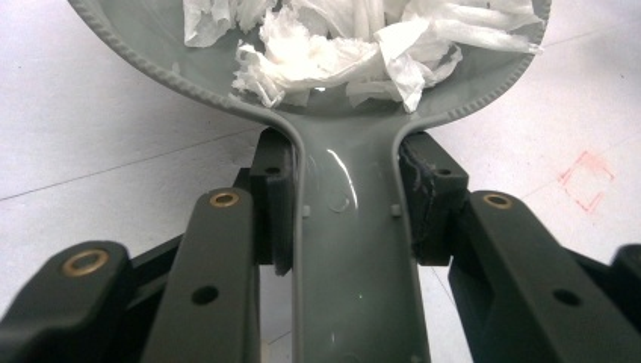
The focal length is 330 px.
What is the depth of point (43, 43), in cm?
15.4
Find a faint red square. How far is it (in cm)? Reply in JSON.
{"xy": [585, 177], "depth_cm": 20.7}
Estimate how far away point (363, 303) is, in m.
0.075
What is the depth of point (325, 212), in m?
0.089
